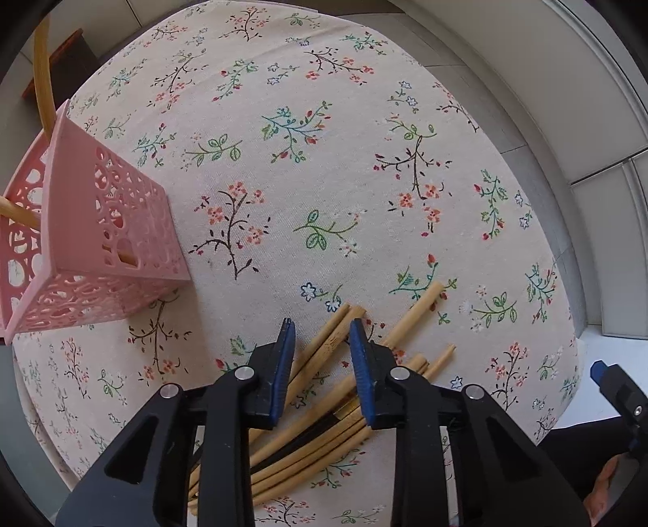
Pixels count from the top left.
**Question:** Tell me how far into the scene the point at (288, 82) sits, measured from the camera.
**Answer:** Around 5.8 in.

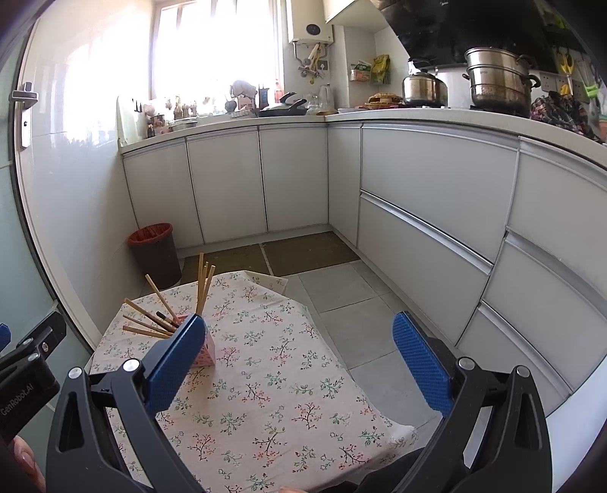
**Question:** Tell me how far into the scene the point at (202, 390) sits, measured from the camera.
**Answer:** Around 15.1 in.

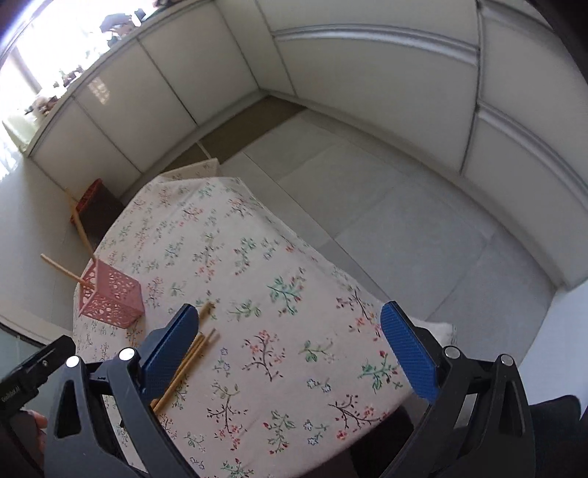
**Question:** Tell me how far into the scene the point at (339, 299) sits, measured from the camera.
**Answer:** Around 8.9 in.

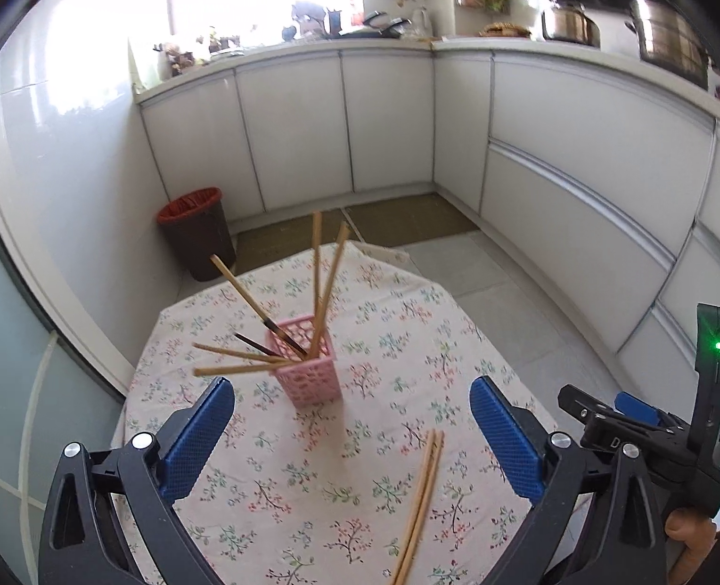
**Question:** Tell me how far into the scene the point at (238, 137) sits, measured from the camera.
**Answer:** Around 37.4 in.

